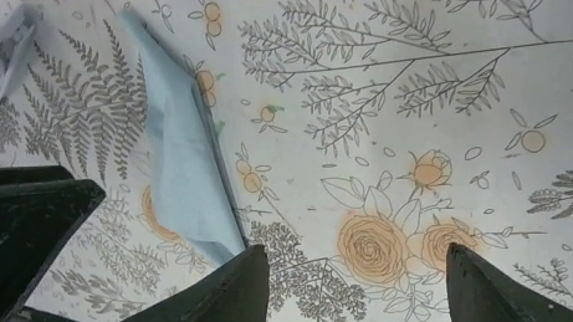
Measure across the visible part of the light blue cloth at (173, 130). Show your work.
Real size ≈ 13.6 cm
Edge pixels: (149, 35), (206, 256)
Size in the image = sqrt((206 - 149)^2 + (256 - 35)^2) = 228 px
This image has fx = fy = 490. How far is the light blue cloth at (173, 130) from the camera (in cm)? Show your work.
Depth = focal length * real size / size in the image = 490 * 13.6 / 228 = 29.2 cm
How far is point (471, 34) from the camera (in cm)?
19.7
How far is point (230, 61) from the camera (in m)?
0.252
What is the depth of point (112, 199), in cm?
33.4
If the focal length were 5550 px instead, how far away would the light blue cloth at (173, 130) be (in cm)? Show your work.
Depth = focal length * real size / size in the image = 5550 * 13.6 / 228 = 331.1 cm
